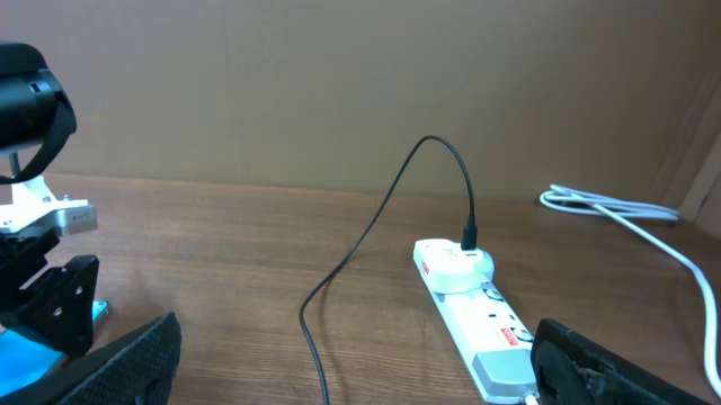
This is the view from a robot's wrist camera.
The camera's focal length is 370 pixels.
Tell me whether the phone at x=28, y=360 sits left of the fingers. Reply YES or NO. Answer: YES
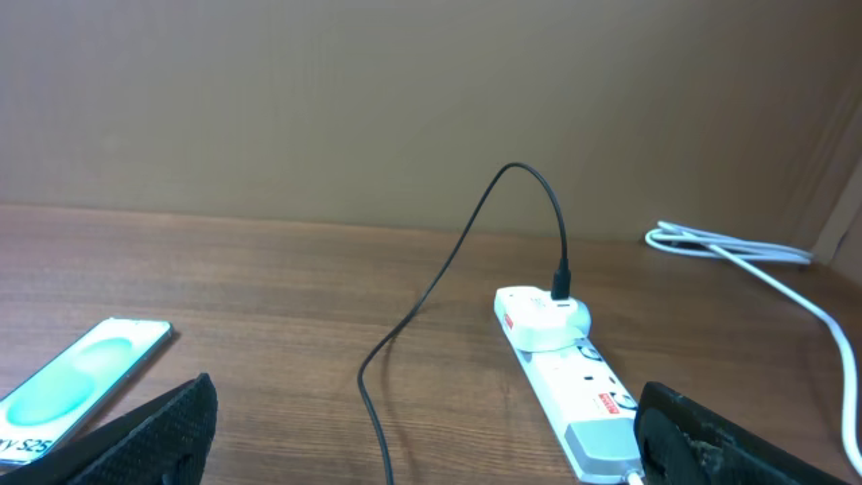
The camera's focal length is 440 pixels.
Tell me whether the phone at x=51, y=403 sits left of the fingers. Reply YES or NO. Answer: YES
